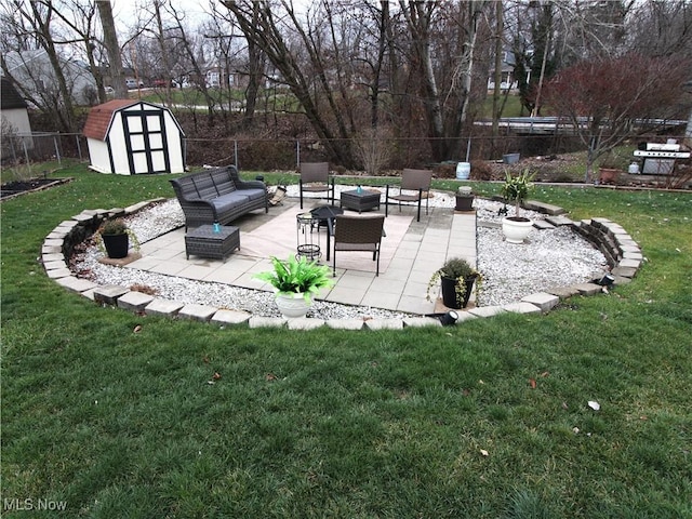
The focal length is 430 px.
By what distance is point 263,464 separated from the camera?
7.01 feet

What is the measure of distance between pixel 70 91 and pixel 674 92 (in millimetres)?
23105

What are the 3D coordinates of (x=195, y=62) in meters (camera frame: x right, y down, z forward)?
(-6.37, -8.33, 18.11)

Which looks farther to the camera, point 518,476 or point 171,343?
point 171,343

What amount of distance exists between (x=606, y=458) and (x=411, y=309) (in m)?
2.23

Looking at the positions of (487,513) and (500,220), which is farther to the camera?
(500,220)

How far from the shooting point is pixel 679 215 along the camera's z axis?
704cm

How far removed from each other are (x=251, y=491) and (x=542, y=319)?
2752 millimetres

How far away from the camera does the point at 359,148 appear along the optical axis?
12648 mm

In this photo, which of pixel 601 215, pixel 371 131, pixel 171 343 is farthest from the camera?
pixel 371 131

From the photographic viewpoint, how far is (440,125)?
14438 mm

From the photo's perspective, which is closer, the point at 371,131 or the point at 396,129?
the point at 371,131

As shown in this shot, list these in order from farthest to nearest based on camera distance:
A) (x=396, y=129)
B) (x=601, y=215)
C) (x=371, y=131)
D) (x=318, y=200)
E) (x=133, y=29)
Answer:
1. (x=133, y=29)
2. (x=396, y=129)
3. (x=371, y=131)
4. (x=318, y=200)
5. (x=601, y=215)

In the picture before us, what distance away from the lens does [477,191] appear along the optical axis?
9188 millimetres

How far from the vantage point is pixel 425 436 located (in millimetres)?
2312

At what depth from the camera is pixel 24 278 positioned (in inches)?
174

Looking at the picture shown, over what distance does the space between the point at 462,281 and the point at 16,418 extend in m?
3.35

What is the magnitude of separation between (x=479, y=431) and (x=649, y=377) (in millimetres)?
1344

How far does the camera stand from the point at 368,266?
208 inches

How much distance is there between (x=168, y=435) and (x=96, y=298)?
7.43ft

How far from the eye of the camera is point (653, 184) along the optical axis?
9625 mm

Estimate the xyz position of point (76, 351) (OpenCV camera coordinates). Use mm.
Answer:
(-1931, 662, 3070)

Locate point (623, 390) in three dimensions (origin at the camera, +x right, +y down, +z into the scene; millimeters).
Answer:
(1719, 814, 2658)
